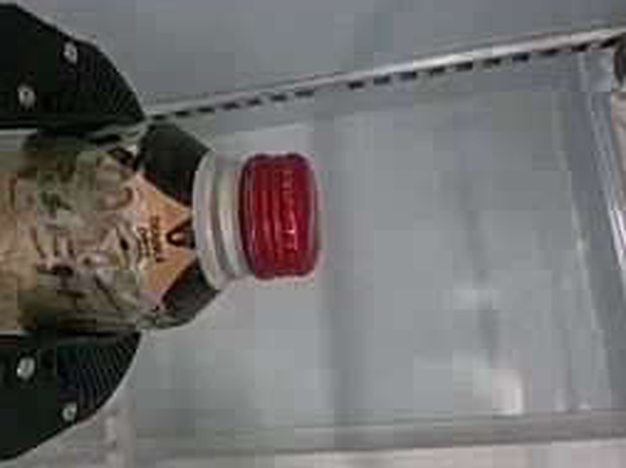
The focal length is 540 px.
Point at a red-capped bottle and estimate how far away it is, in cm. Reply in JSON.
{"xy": [43, 234], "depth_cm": 14.7}
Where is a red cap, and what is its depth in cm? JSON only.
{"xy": [280, 211], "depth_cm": 13.9}
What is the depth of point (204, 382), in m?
0.307
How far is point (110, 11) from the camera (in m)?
0.214
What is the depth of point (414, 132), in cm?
30.8
